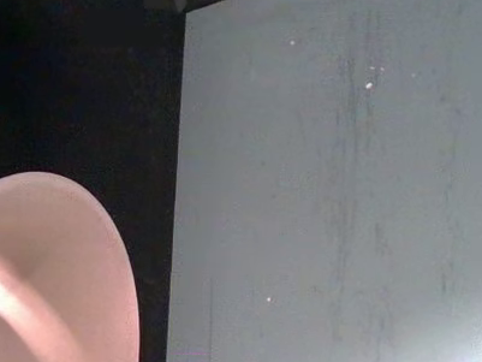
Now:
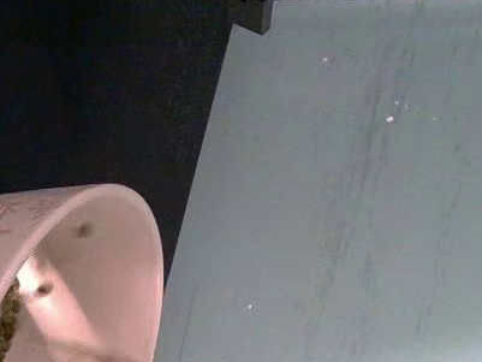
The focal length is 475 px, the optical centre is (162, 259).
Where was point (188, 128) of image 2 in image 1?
[157, 131]
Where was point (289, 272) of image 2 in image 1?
[300, 257]
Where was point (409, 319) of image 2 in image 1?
[432, 279]
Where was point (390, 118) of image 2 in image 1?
[368, 84]
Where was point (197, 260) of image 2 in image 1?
[208, 264]
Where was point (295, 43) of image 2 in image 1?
[260, 35]
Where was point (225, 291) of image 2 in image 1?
[241, 289]
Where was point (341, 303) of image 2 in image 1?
[360, 278]
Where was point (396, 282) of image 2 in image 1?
[410, 245]
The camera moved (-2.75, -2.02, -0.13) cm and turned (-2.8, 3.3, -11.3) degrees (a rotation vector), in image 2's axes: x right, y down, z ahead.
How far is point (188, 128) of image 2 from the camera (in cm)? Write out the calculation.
Same point in image 1: (157, 131)
Lens distortion: small
Corrected for the turn = (157, 131) rotated by (2.8, -3.3, 11.3) degrees = (157, 105)
Parallax in x = 157 − 188 = -31 px
Pixels from centre = 157 − 162 = -5 px
Depth = (focal length × move right − pixels from centre × move ahead) / parallax = (475 × (-2.75) − (-5) × (-0.13)) / (-31) = (-1306.25 − 0.65) / (-31) = -1306.9 / (-31) = 42.2 cm
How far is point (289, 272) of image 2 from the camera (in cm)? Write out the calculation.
Same point in image 1: (300, 257)
Lens distortion: small
Corrected for the turn = (300, 257) rotated by (2.8, -3.3, 11.3) degrees = (271, 258)
Parallax in x = 271 − 289 = -18 px
Pixels from centre = 271 − 162 = 109 px
Depth = (focal length × move right − pixels from centre × move ahead) / parallax = (475 × (-2.75) − 109 × (-0.13)) / (-18) = (-1306.25 − (-14.17)) / (-18) = -1292.08 / (-18) = 71.8 cm
